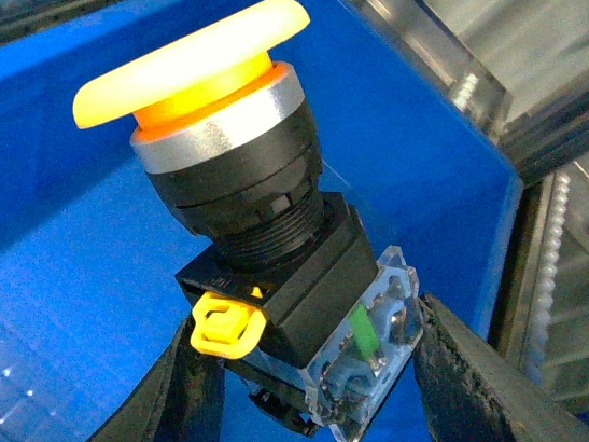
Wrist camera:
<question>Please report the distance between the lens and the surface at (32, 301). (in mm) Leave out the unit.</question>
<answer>314</answer>
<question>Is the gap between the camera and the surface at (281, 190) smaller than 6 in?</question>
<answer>yes</answer>
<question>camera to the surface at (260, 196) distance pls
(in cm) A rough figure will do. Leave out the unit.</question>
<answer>7</answer>
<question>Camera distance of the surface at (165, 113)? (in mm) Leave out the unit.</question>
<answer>67</answer>
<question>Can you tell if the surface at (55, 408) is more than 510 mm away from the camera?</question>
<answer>no</answer>
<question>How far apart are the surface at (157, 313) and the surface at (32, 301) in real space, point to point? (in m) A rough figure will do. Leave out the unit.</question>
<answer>0.10</answer>
